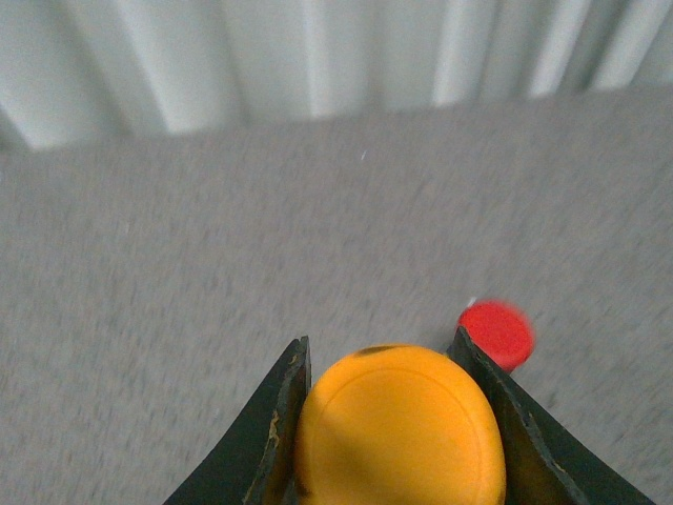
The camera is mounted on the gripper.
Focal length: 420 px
Of the red cap at (496, 332) and the point at (439, 325), the one nearer the lens is the red cap at (496, 332).
The camera is separated from the yellow button at (399, 431) by 2.9 in.
Given the point at (544, 242) and the point at (486, 335), the farther one from the lens is the point at (544, 242).
As for the point at (373, 26) and the point at (59, 348), the farther away is the point at (373, 26).
The distance between the camera and the point at (624, 169) comes out to 14.8 in.
The distance from the camera to the point at (649, 472) is 8.8 in.
The point at (486, 335) and the yellow button at (399, 431) are 5.4 in apart.
